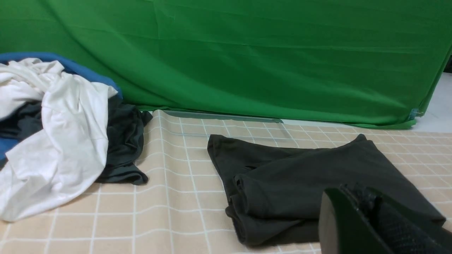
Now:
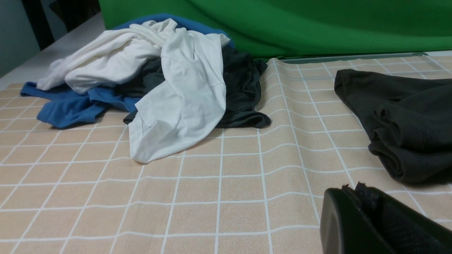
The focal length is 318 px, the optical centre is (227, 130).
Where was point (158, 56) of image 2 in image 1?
[38, 101]
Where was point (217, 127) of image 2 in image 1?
[95, 182]
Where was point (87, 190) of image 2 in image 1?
out of view
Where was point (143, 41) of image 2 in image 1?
[23, 83]
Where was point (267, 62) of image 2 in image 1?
[152, 113]
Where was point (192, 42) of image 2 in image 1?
[78, 90]
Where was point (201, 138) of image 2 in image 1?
[76, 194]
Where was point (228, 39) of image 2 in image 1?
[116, 92]
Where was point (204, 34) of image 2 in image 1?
[92, 82]
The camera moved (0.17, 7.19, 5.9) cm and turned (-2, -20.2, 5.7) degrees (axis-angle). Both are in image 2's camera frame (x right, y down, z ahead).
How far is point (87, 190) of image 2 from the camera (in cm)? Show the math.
Same point in image 1: out of view, so can't triangulate
Estimated depth ≈ 35.4 cm
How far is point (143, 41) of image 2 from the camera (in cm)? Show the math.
Same point in image 1: (23, 83)
Lens distortion: small
With the camera's turn undone = (23, 83) rotated by (2, 20.2, -5.7) degrees = (152, 92)
Shift in y = 92 - 41 = 51 px
Pixels from centre = 92 - 130 = -38 px
Depth = (focal length * move down - pixels from centre * move ahead) / shift = (318 * 7.19 - (-38) * 5.9) / 51 = (2286.42 - (-224.2)) / 51 = 2510.62 / 51 = 49.2 cm
